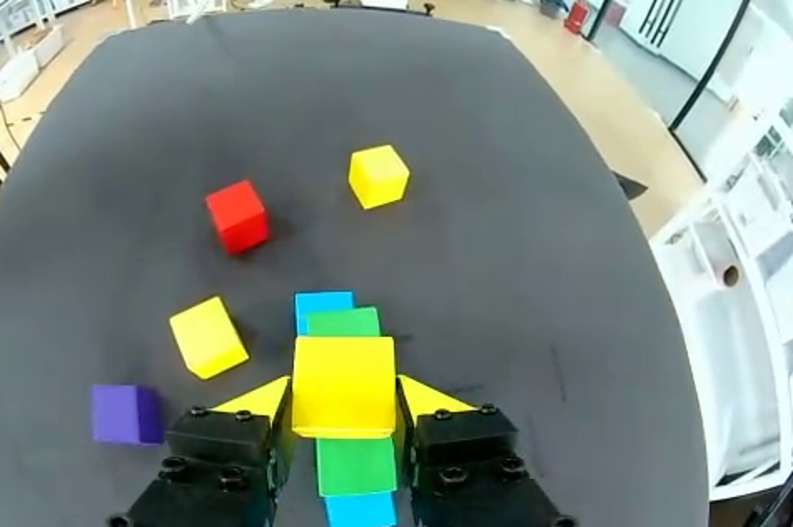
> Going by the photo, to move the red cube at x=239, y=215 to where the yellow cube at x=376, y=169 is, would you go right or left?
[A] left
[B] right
[B]
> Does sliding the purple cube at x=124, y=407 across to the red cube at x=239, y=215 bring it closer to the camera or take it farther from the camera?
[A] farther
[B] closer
[A]
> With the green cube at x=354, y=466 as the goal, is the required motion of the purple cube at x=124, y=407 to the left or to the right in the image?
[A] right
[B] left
[A]
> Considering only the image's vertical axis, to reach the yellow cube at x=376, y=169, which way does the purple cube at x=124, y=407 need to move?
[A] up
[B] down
[A]
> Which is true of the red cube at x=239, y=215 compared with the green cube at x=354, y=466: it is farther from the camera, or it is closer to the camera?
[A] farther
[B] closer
[A]
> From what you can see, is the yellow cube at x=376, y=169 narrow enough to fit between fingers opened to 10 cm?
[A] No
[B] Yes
[B]
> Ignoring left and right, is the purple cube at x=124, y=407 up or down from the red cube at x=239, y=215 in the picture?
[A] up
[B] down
[B]
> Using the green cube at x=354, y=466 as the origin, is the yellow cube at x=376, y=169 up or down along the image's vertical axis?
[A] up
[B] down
[A]
